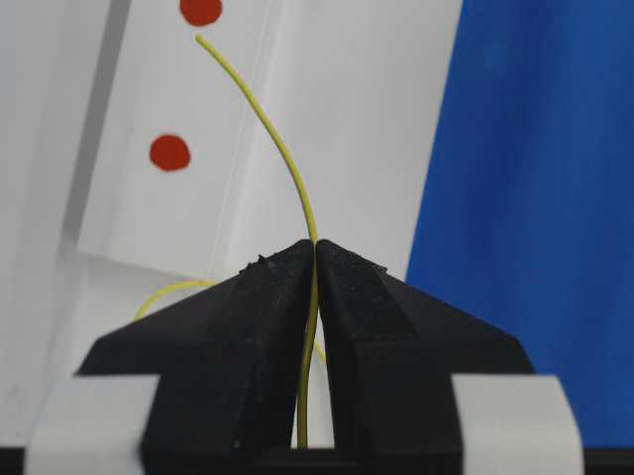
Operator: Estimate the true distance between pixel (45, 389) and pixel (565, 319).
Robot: Pixel (45, 389) and pixel (565, 319) sit about 24.4 cm from each other.
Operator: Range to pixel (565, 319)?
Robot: The distance between the lens and pixel (565, 319) is 30.5 cm.
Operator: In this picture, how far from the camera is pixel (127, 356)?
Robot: From the lens, pixel (127, 356) is about 7.3 cm away.
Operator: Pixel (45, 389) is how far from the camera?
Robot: From where the picture was taken, pixel (45, 389) is about 27.7 cm away.
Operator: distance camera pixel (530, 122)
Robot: From where the picture was taken, pixel (530, 122) is about 30.2 cm away.
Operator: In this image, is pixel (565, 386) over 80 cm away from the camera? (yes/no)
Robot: no
